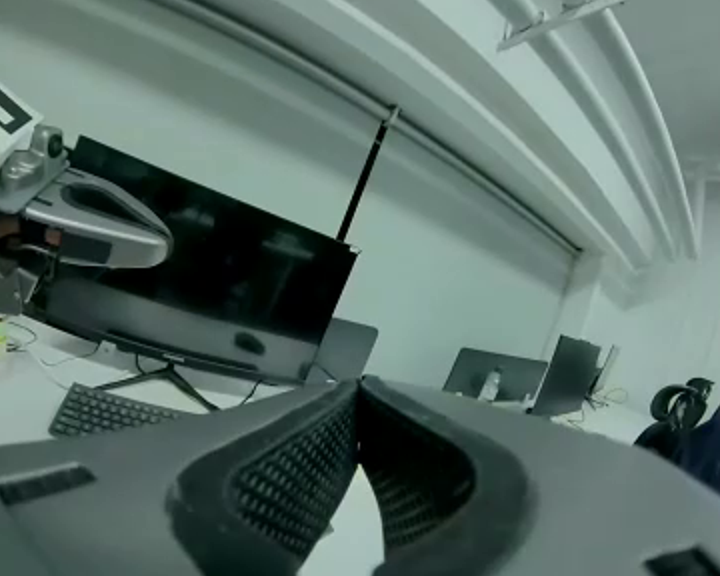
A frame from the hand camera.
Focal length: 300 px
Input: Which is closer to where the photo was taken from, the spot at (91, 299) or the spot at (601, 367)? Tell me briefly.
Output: The spot at (91, 299), it seems.
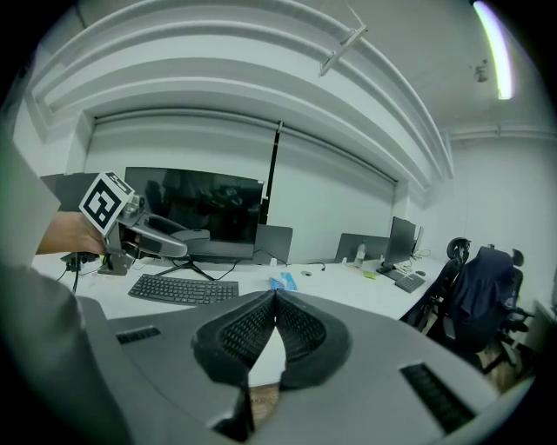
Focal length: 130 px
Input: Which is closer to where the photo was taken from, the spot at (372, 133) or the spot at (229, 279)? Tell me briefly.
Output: The spot at (229, 279), it seems.
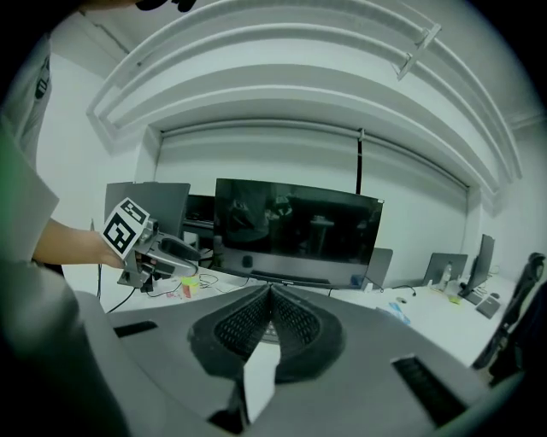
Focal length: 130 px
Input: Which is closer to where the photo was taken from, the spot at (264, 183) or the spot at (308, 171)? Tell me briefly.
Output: The spot at (264, 183), it seems.
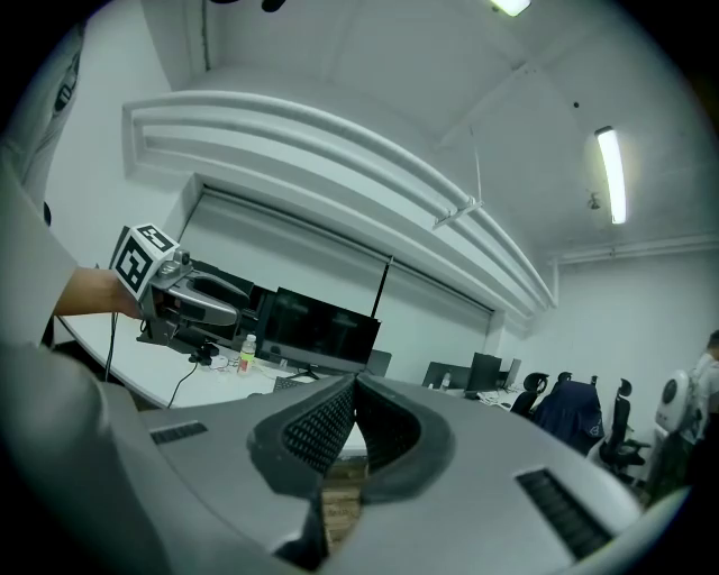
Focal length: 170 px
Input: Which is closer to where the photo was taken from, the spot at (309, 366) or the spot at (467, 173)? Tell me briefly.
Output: The spot at (309, 366), it seems.
